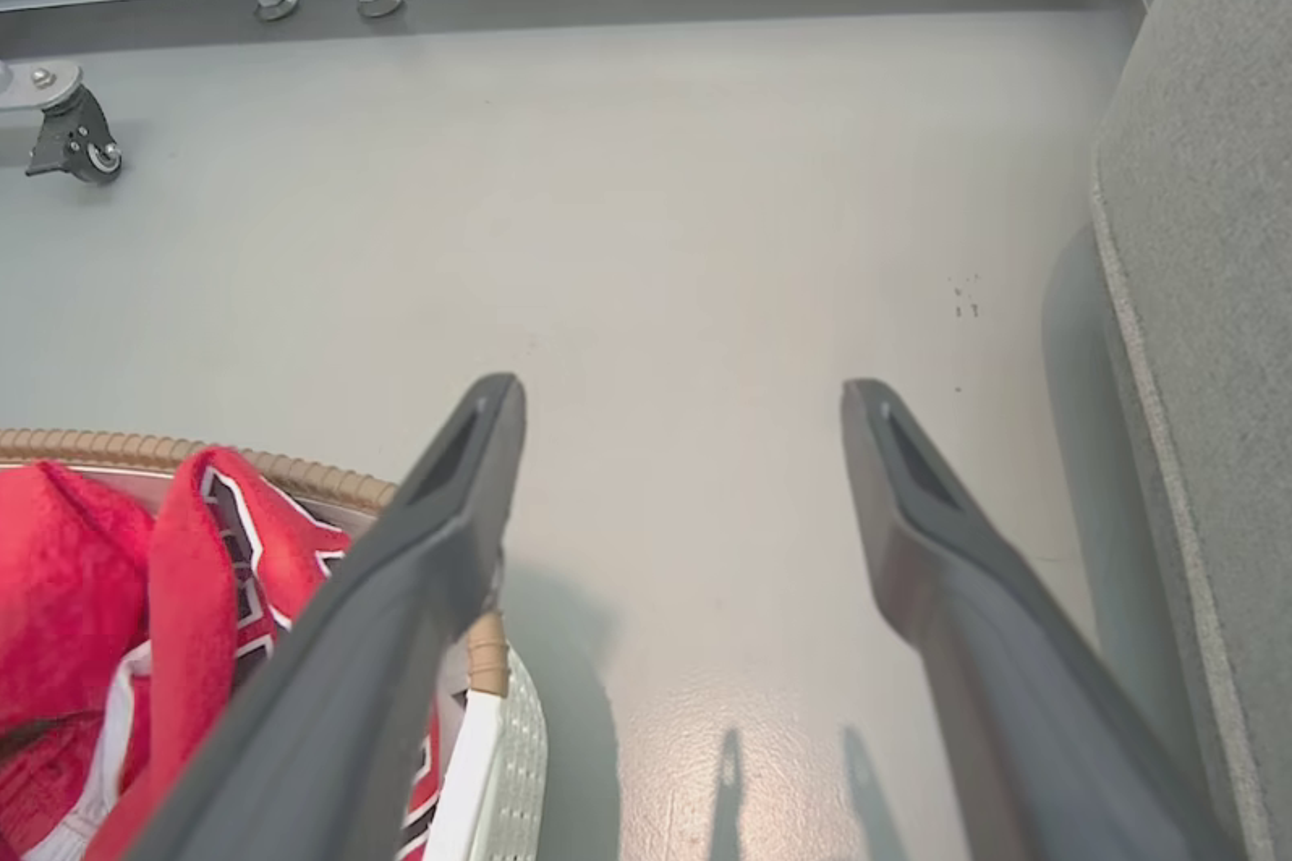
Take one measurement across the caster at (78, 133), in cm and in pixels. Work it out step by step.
Physical size ≈ 6.1 cm
Endpoints: (73, 174), (84, 88)
Apparent size = √((84 - 73)² + (174 - 88)²) = 87 px
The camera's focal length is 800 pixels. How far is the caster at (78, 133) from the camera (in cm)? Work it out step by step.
Depth = focal length × physical size / apparent size = 800 × 6.1 / 87 = 56.1 cm
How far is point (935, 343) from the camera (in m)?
0.415
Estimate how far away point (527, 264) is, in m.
0.483
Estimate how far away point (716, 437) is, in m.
0.402
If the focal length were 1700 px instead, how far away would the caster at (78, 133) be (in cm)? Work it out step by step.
Depth = focal length × physical size / apparent size = 1700 × 6.1 / 87 = 119.2 cm
